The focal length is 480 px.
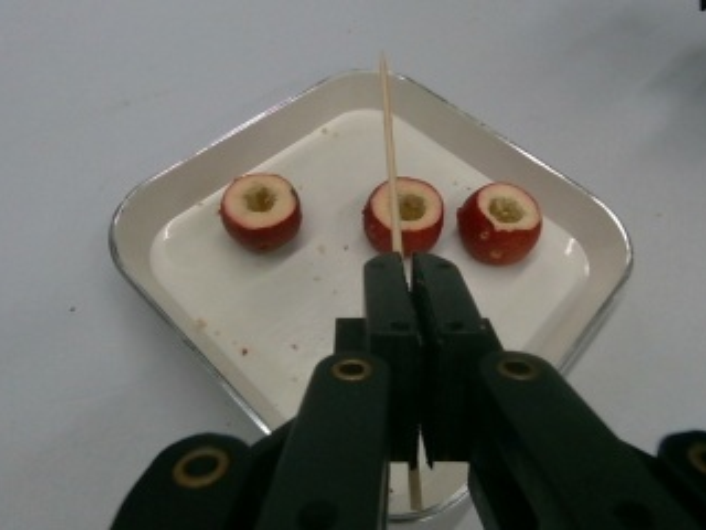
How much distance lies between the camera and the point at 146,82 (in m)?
0.237

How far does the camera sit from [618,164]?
22.8cm

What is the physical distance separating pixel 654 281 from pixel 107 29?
296 mm

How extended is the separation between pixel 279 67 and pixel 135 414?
0.603 feet

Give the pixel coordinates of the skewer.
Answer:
(389,142)

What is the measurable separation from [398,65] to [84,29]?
0.170 meters

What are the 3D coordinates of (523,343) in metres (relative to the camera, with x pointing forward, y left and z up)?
(0.170, -0.061, -0.028)

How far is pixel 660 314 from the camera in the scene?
0.600 ft

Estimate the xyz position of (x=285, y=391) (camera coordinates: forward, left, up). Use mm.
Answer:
(154, 22, -41)

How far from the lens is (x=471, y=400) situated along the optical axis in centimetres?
7.4

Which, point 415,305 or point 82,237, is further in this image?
point 82,237

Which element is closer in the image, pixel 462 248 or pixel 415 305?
pixel 415 305

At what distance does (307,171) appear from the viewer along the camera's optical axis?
20.8 centimetres

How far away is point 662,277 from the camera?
0.632 ft

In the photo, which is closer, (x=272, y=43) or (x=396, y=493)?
(x=396, y=493)

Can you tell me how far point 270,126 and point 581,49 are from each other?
7.87 inches

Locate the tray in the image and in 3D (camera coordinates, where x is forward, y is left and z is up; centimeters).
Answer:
(148, 208), at (17.9, 7.6, 2.1)

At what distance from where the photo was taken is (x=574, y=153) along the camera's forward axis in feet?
0.756

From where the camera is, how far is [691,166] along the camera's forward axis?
0.231 meters
